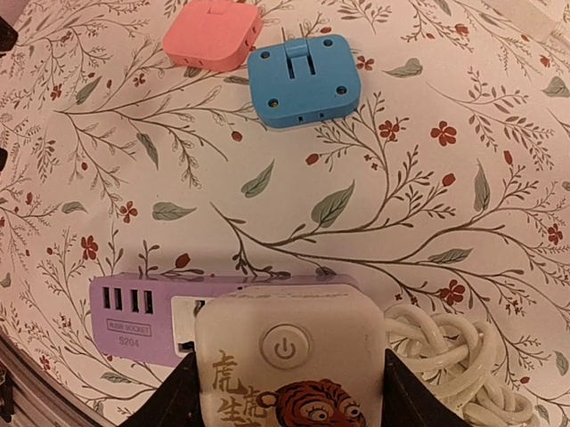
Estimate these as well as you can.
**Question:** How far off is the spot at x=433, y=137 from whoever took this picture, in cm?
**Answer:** Roughly 16.7 centimeters from the viewpoint.

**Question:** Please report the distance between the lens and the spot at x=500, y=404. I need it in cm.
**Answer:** 12.8 centimeters or so.

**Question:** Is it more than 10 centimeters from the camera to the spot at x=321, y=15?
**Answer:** yes

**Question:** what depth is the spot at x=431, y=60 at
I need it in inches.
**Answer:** 6.8 inches or so.

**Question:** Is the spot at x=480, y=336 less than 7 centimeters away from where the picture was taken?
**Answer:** no

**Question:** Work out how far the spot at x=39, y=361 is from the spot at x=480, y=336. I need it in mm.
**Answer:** About 344 millimeters apart.

